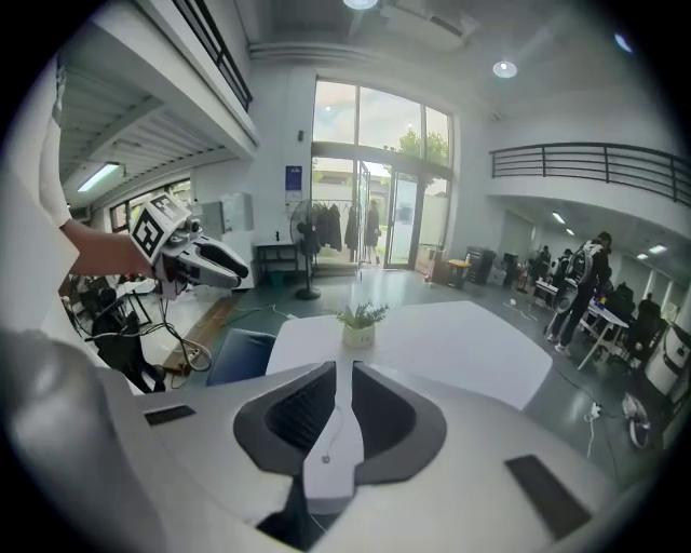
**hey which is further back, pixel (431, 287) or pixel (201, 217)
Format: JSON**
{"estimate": "pixel (431, 287)"}

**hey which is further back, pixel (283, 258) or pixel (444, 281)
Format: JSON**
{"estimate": "pixel (444, 281)"}

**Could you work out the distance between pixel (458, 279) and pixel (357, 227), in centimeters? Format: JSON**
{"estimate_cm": 253}

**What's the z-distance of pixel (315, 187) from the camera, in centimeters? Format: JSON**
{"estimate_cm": 303}

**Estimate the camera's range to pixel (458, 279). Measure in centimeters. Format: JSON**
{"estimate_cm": 321}

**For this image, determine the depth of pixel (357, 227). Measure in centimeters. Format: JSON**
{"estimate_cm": 337}

